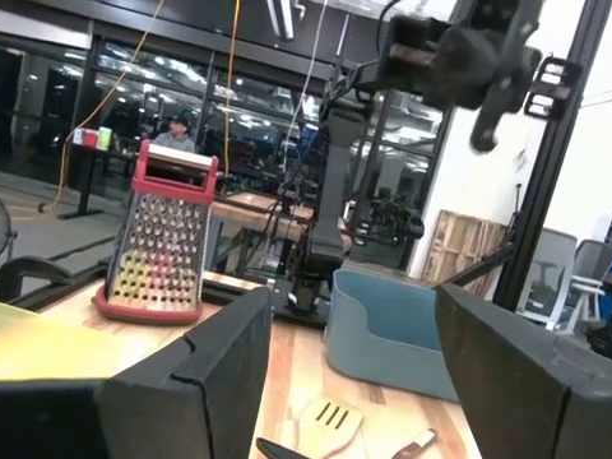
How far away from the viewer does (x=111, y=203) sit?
451.3 cm

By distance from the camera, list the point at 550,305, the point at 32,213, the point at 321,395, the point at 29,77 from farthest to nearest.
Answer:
the point at 29,77 → the point at 32,213 → the point at 550,305 → the point at 321,395

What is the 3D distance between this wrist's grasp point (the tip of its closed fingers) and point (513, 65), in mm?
333

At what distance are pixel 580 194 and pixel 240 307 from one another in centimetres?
455.4

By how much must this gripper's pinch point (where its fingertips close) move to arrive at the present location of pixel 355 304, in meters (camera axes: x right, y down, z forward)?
(0.054, 0.083, 0.459)

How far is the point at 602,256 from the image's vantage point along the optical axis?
340.1 cm

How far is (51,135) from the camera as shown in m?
4.599

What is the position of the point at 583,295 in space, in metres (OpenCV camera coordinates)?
(2.235, 0.529, 3.209)

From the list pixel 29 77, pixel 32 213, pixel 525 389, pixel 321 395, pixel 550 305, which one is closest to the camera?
pixel 525 389

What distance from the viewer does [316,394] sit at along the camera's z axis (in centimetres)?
53.4

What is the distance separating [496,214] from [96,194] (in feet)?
14.888

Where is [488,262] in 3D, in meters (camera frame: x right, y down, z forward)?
(0.336, 0.060, 0.741)

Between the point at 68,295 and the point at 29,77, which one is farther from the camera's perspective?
the point at 29,77

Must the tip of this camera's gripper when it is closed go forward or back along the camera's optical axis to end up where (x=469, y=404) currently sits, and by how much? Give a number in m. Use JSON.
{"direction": "back", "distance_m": 0.021}

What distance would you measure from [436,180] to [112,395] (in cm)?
512.5

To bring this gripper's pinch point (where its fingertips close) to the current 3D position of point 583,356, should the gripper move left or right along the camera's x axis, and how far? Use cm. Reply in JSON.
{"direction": "right", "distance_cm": 3.2}

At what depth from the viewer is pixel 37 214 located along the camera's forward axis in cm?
395.5

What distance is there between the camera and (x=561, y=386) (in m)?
0.059

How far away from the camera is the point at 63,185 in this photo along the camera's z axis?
14.817 ft

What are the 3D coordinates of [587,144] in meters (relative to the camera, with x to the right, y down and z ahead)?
(2.657, -0.801, 3.774)

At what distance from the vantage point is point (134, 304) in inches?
23.68

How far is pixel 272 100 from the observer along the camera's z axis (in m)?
4.701

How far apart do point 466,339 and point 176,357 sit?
0.060 meters

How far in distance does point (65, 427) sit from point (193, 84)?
503.3 cm

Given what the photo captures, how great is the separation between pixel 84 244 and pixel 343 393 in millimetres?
3484

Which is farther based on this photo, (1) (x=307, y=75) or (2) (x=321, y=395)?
(1) (x=307, y=75)

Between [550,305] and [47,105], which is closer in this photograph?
[550,305]
